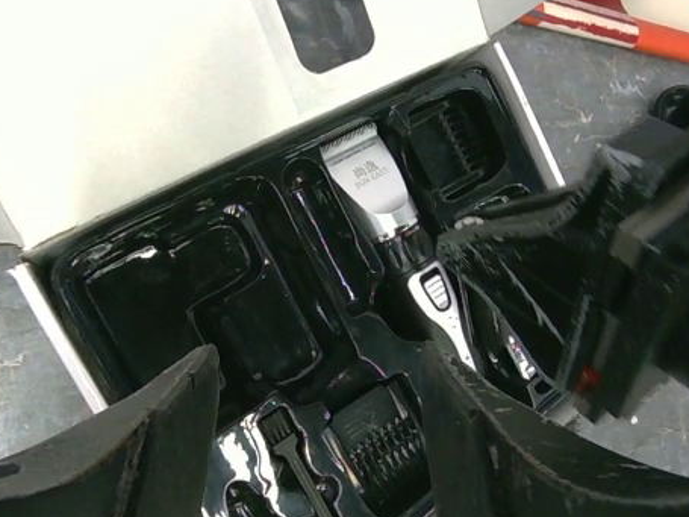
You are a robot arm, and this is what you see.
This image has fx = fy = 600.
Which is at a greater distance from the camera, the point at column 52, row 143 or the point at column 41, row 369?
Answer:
the point at column 41, row 369
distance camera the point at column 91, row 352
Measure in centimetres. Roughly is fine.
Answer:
approx. 23 cm
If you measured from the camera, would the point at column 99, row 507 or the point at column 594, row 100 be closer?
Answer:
the point at column 99, row 507
